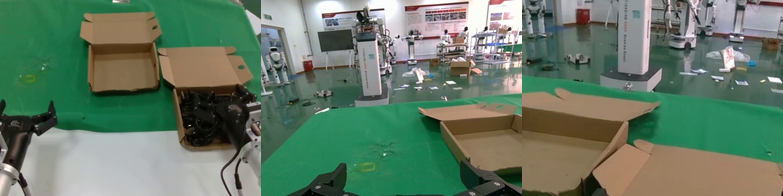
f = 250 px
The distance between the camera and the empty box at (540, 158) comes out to 0.47 m.
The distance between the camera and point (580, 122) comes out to 0.52 m.
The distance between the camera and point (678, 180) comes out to 0.37 m.
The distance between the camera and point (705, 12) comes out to 6.40 m.
